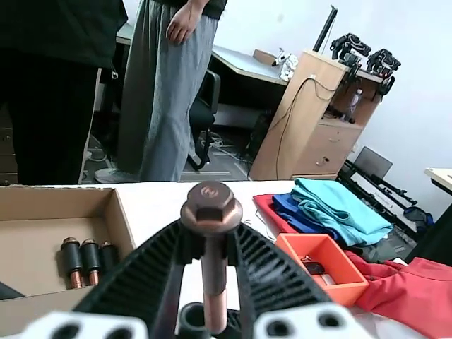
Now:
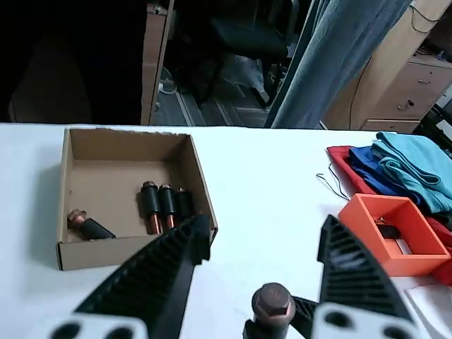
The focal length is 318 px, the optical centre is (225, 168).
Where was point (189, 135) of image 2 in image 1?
[114, 189]
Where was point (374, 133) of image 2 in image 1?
[293, 181]
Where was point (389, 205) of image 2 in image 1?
[311, 243]
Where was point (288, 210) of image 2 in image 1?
hidden
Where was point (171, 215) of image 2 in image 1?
[95, 270]
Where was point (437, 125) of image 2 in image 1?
[351, 177]
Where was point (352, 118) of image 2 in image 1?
[279, 174]
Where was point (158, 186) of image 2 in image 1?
[80, 242]
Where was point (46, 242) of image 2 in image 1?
out of view
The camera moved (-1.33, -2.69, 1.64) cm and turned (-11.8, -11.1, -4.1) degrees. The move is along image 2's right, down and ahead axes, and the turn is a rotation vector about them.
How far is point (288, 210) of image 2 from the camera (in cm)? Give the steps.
In image 1: hidden, so can't triangulate
Estimated depth ≈ 45.3 cm
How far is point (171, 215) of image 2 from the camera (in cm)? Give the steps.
In image 1: (95, 270)
Lens distortion: small
Without the rotation = (95, 270) rotated by (11.8, 11.1, 4.1) degrees = (162, 191)
Shift in y = 191 - 215 = -24 px
Pixels from centre = 191 - 168 = 23 px
Depth = (focal length · move down - pixels from centre · move ahead) / shift = (318 · (-2.69) - 23 · 1.64) / (-24) = (-855.42 - 37.72) / (-24) = -893.14 / (-24) = 37.2 cm
